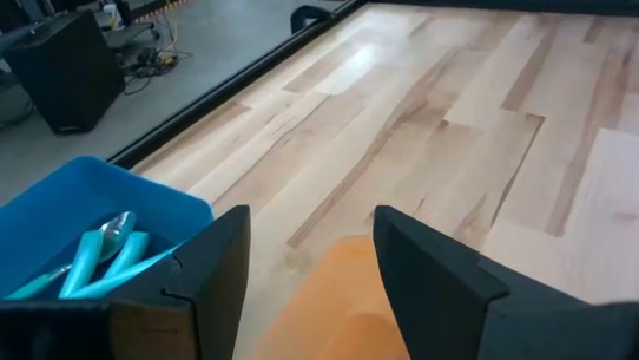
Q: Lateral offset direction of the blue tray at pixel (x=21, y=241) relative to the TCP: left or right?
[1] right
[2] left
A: [2]
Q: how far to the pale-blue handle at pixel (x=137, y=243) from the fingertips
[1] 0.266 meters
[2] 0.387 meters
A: [1]
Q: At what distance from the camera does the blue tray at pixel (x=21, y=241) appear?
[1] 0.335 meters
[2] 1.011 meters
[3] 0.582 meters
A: [1]
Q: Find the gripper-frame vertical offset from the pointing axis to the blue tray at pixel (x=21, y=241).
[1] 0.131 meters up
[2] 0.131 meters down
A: [2]
